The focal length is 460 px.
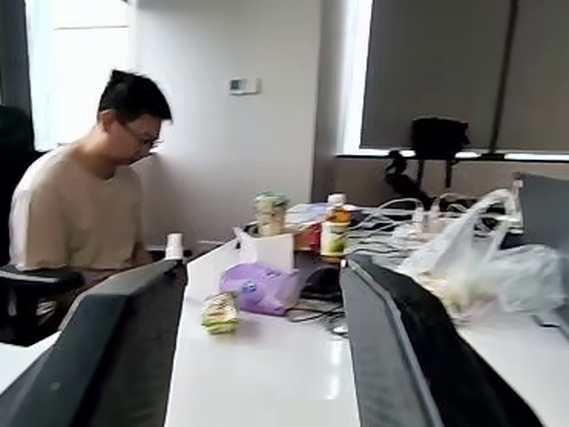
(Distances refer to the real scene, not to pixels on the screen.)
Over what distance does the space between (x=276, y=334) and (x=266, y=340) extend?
0.03 m

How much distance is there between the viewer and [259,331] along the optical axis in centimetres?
68.0

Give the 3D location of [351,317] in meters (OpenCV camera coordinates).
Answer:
(0.014, 0.021, 0.092)

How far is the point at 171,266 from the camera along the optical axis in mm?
90

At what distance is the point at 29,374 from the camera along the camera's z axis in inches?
2.35

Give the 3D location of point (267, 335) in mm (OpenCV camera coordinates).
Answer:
(-25, 178, 662)

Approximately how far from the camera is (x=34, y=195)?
3.972 feet

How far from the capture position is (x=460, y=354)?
0.206 feet

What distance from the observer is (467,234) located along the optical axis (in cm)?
76.6

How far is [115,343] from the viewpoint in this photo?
0.06 m

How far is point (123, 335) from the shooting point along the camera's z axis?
2.53 inches

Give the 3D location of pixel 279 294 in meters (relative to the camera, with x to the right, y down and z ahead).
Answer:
(-0.008, 0.133, 0.754)

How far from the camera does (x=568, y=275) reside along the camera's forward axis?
701mm
